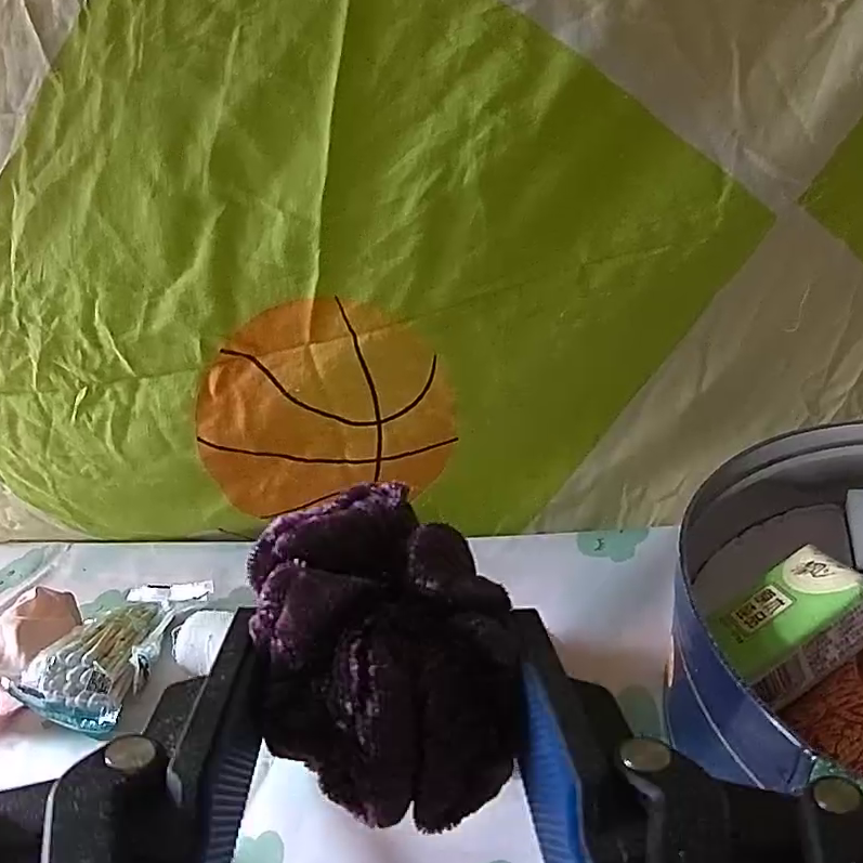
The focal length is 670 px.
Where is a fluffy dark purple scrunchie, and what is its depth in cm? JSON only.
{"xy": [391, 652], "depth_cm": 10.0}
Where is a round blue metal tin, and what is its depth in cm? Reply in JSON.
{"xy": [733, 718], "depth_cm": 15.6}
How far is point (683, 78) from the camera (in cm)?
24.2
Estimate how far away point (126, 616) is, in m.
0.329
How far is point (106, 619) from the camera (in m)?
0.319
